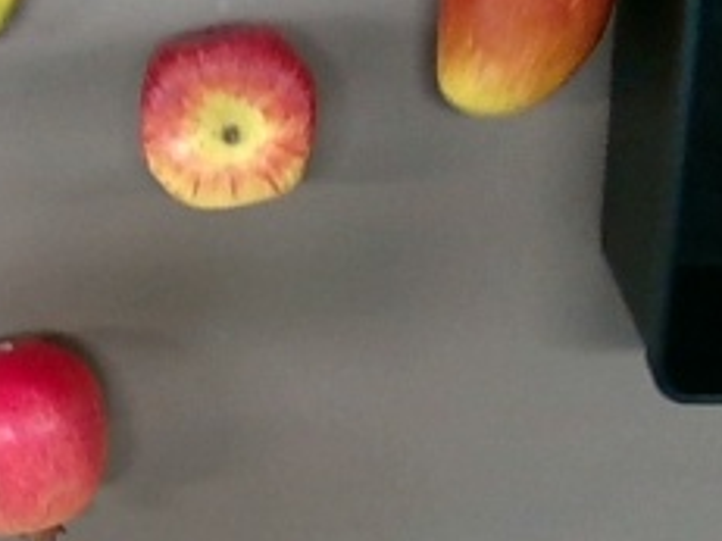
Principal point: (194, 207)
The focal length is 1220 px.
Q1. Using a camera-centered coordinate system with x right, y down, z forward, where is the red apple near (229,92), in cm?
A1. (1.2, -3.9, 41.6)

